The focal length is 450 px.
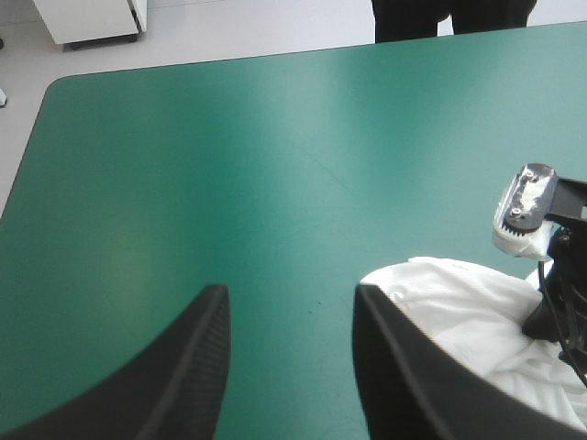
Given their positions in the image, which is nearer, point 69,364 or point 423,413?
point 423,413

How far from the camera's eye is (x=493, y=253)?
48.1 cm

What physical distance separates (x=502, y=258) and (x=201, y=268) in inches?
12.64

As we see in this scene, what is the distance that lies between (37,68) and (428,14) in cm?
195.8

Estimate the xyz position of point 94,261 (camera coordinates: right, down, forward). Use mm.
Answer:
(-222, 73, 520)

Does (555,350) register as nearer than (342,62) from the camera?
Yes

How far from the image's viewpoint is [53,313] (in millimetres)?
483

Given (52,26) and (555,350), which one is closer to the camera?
(555,350)

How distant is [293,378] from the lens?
0.42 meters

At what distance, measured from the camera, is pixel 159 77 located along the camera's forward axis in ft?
2.39

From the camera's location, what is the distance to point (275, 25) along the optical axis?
2.32 m

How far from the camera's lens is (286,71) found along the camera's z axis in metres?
0.71

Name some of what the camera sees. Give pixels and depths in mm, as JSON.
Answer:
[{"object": "teal-green bench", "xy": [229, 165], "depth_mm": 599}]

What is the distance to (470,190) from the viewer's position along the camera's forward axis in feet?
1.77

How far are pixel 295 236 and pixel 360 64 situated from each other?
334 millimetres

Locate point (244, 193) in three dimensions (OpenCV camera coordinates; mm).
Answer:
(-57, -5, 567)

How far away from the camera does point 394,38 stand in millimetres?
1120

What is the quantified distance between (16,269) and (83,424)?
0.54m
